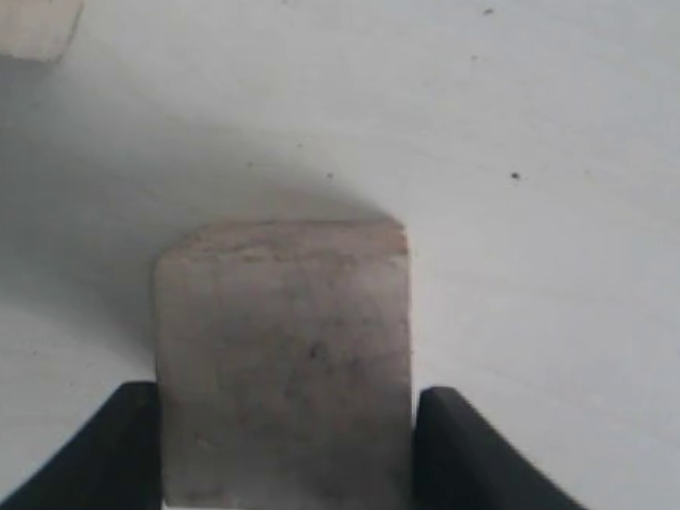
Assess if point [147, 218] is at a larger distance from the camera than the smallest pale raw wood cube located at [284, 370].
yes
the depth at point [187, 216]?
The camera is 15 centimeters from point [187, 216].
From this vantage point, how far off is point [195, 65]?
Depth: 15 centimeters.
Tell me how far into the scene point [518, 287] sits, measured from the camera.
Point [518, 287] sits about 15 centimeters away.
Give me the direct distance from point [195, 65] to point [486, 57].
6 centimeters
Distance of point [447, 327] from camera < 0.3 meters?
yes
